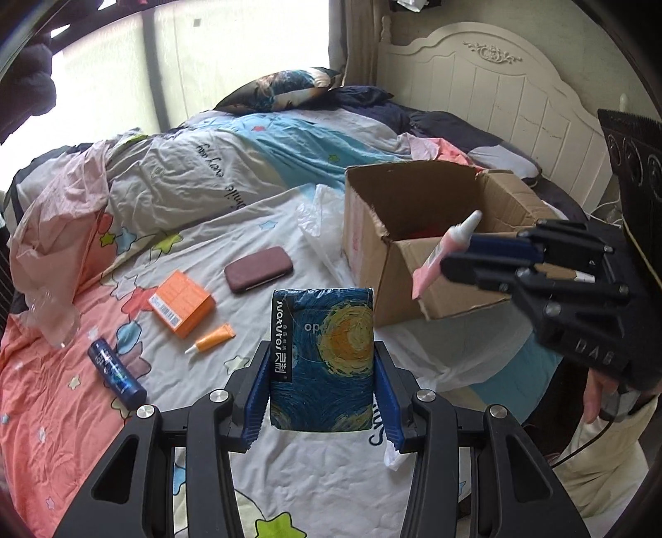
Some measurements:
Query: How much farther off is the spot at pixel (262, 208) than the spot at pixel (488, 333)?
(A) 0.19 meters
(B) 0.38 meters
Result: A
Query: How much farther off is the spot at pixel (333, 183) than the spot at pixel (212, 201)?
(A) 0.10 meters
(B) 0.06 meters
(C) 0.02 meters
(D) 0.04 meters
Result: A
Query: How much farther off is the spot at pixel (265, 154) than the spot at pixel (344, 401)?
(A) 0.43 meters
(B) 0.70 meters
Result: A
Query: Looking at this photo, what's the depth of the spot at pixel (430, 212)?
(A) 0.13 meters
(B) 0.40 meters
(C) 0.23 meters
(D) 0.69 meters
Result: B
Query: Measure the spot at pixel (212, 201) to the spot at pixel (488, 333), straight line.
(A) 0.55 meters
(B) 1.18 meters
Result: A
